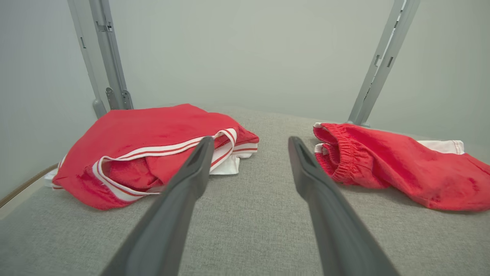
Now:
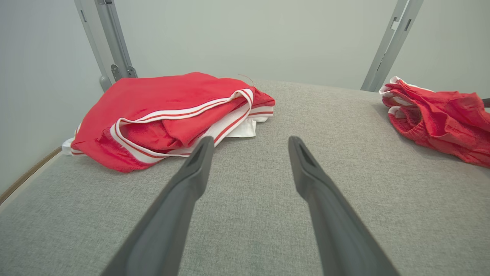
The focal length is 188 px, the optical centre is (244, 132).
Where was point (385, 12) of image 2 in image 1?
[368, 50]
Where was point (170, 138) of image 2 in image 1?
[152, 177]
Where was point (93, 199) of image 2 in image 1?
[69, 238]
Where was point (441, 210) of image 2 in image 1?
[418, 256]
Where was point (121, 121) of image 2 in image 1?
[104, 158]
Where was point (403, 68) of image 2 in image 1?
[387, 100]
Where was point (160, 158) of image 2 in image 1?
[140, 196]
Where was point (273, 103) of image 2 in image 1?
[257, 140]
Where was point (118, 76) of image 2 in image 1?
[112, 99]
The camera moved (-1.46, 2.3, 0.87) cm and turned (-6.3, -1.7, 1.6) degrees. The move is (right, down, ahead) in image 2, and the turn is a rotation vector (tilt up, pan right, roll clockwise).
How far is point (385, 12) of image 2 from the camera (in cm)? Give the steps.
Match in image 1: (368, 50)
Lens distortion: too large to triangulate
Depth ≈ 58.1 cm
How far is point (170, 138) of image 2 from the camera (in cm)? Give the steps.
Match in image 1: (152, 177)
Lens distortion: small
With the camera's turn undone = (152, 177) rotated by (6.3, 1.7, -1.6) degrees = (162, 158)
Parallax in y = 158 - 138 = 20 px
Pixels from centre = 158 - 132 = 26 px
Depth = (focal length * move down - pixels from centre * move ahead) / parallax = (188 * 2.3 - 26 * 0.87) / 20 = (432.4 - 22.62) / 20 = 409.78 / 20 = 20.5 cm
